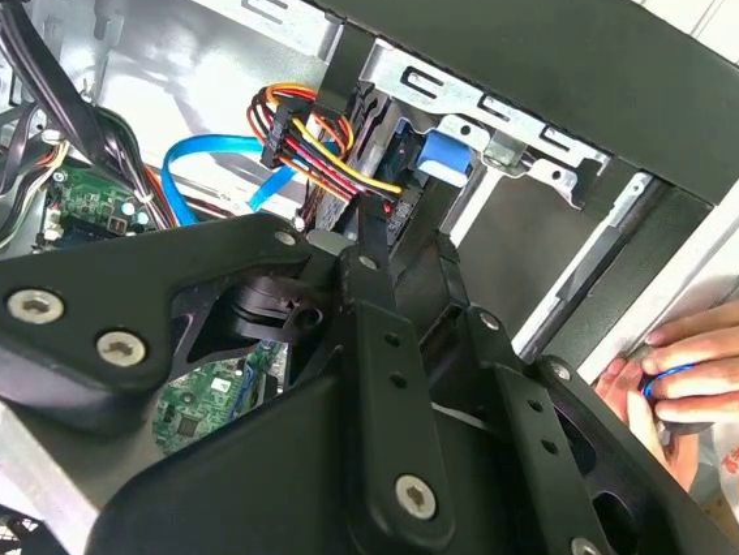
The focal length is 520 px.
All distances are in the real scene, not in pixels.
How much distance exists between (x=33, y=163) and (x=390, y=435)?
279mm

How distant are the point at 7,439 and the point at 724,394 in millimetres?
433

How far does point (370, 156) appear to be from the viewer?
0.178m

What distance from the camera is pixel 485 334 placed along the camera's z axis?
118 mm

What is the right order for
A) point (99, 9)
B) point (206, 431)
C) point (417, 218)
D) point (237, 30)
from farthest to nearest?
point (206, 431) → point (237, 30) → point (99, 9) → point (417, 218)

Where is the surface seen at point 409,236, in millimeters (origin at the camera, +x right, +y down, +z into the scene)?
(14, -15, 186)

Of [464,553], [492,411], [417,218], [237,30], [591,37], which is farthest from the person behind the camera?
[237,30]

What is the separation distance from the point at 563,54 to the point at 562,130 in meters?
0.023

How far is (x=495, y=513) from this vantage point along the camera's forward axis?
0.075 meters

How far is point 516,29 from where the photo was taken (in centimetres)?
13.8

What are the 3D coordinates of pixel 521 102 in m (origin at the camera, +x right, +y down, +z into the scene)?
(0.043, -0.050, 0.147)

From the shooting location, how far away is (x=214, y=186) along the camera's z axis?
0.329 metres

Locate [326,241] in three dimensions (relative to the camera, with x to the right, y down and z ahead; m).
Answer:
(-0.010, -0.009, 0.126)

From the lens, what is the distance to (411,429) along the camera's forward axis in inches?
2.87

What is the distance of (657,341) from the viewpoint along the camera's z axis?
1.359 feet

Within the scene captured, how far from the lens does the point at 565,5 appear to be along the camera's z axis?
0.135 m

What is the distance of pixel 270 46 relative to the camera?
29.1cm

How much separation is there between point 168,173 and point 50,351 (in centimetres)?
12.5

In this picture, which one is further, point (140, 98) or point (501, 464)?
point (140, 98)

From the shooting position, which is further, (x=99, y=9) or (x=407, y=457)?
(x=99, y=9)

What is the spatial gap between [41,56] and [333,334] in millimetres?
154

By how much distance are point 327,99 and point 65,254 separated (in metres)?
0.091
